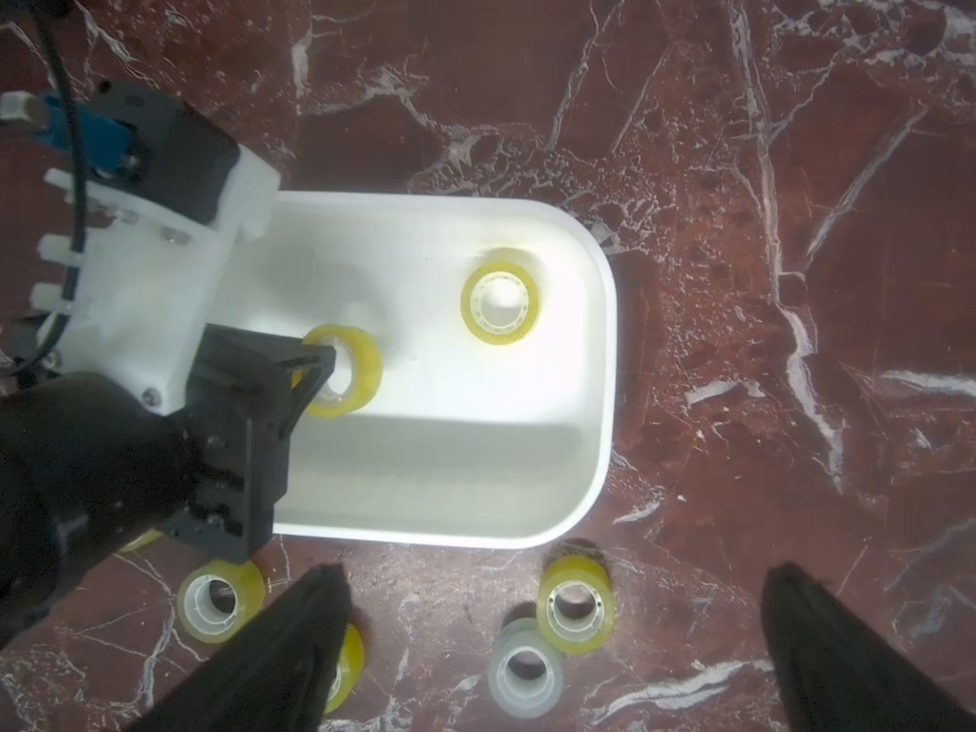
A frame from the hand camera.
### I need to center on the white storage tub at <473, 454>. Shift left or right?
A: left
B: right
A

### Along the direction of approach, how far does the white storage tub at <473, 454> lie ahead of the tips?
A: 0.266 meters
B: 0.159 meters
C: 0.095 meters
B

### How deep is the yellow roll at <573, 636> relative to the fingertips, in the gripper's pointing direction?
A: 0.023 meters
B: 0.103 meters
C: 0.048 meters
D: 0.220 meters
B

### lateral offset of the yellow roll at <573, 636> from the gripper fingers?
0.012 meters to the right

